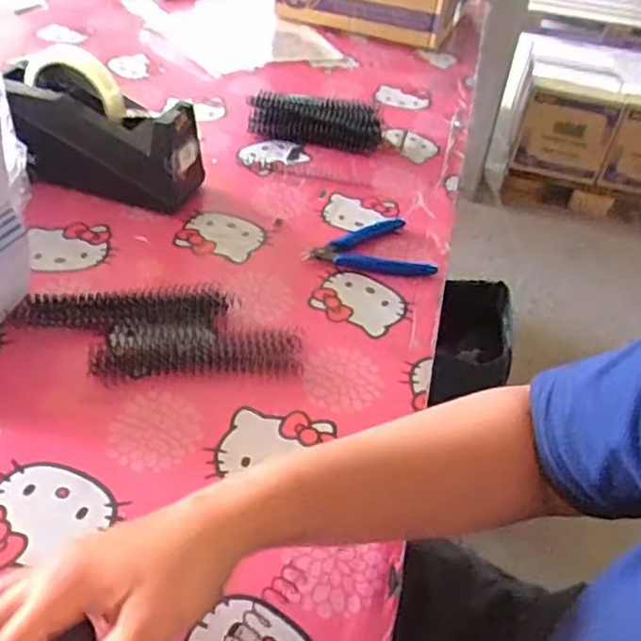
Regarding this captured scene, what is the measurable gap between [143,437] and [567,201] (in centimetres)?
210.2

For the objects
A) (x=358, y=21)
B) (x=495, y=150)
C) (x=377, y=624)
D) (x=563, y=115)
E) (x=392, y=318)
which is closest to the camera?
(x=377, y=624)

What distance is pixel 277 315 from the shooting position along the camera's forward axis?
554 mm

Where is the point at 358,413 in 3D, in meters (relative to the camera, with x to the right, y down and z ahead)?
(0.028, 0.069, 0.485)

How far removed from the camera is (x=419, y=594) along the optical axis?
18.64 inches

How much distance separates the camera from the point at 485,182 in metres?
2.581

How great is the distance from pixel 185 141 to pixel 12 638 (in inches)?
18.60

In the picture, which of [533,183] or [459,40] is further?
[533,183]

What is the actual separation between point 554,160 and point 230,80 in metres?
1.625

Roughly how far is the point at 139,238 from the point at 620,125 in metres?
2.003

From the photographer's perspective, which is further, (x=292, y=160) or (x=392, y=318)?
(x=292, y=160)

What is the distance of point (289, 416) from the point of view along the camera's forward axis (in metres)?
0.475

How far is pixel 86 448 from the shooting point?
434mm

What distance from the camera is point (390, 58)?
1035 mm

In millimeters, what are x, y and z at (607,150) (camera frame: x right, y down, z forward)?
(947, -562, 2166)

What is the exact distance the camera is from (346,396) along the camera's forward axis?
19.48 inches

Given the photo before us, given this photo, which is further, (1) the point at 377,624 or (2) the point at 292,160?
(2) the point at 292,160

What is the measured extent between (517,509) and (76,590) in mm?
252

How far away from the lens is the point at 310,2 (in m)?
1.095

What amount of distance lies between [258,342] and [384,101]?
1.706 feet

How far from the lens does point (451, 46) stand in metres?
1.062

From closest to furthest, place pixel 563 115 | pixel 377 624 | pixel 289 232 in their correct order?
pixel 377 624 < pixel 289 232 < pixel 563 115

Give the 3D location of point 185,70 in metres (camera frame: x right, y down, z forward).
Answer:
(-0.192, -0.356, 0.933)
